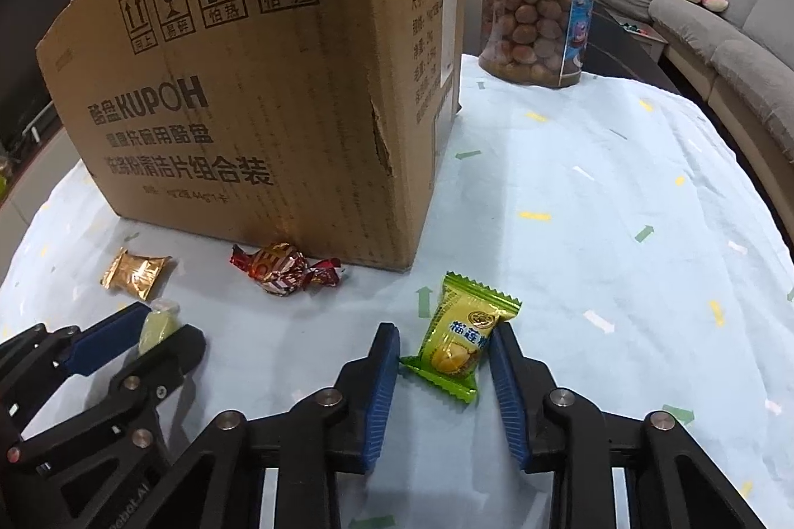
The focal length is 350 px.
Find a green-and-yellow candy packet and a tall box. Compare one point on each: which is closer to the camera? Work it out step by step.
Green-and-yellow candy packet: at (468, 312), depth ≈ 11.9 cm
Tall box: at (254, 75), depth ≈ 7.7 cm
Depths: 7.7 < 11.9
Answer: tall box
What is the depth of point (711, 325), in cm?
12.2
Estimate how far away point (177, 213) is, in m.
0.14
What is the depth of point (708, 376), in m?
0.11
